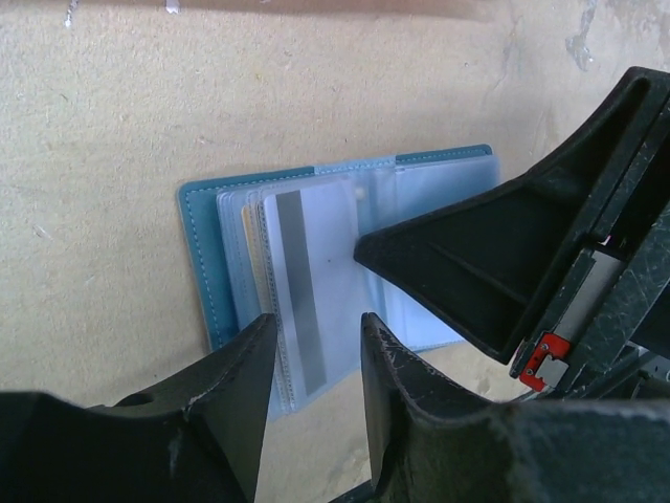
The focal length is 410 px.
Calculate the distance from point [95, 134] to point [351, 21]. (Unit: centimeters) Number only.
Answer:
11.6
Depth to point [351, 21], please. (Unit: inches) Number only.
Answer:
7.0
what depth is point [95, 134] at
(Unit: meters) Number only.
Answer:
0.132
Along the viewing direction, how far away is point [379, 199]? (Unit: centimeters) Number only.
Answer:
19.0
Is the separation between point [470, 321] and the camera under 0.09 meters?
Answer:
No.
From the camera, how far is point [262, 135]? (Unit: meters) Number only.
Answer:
0.164
